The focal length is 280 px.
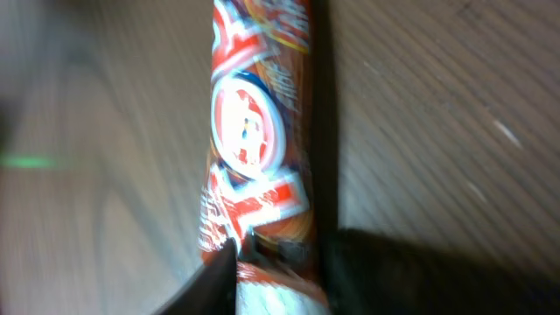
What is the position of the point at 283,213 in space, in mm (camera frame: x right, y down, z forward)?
(2, 17, 85)

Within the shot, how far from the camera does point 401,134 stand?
0.295 ft

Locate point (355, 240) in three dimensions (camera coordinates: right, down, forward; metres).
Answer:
(0.026, 0.028, 0.094)

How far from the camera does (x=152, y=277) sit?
5.54 inches

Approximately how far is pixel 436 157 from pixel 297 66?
51mm

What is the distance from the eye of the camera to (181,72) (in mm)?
145

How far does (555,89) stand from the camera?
7.3 centimetres

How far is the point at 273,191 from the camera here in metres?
0.085

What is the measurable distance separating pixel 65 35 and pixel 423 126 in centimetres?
25.8

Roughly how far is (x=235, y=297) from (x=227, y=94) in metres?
0.062

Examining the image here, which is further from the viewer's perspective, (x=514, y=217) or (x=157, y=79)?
(x=157, y=79)

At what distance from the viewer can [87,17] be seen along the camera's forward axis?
0.200 m

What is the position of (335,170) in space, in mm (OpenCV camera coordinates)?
(20, 5, 100)

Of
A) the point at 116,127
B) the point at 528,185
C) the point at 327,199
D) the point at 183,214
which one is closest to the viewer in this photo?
the point at 528,185

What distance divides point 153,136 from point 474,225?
0.144 metres

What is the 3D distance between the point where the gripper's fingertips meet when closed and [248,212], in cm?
2.1

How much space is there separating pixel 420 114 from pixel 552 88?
0.101 ft

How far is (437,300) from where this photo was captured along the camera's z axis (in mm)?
81

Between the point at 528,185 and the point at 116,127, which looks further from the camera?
the point at 116,127

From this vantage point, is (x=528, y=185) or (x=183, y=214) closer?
(x=528, y=185)

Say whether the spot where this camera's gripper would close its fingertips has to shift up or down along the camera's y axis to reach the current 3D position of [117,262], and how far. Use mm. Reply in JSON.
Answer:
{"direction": "down", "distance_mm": 24}

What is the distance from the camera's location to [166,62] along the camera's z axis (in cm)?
15.1

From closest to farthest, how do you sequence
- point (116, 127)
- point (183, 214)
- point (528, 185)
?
point (528, 185) < point (183, 214) < point (116, 127)

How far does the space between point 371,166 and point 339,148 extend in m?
0.013

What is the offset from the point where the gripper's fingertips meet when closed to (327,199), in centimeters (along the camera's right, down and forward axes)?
(1.8, -2.0, 0.6)

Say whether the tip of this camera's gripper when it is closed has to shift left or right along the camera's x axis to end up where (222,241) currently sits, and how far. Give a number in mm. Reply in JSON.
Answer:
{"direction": "left", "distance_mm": 17}

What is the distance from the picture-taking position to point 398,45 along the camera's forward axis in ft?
0.305
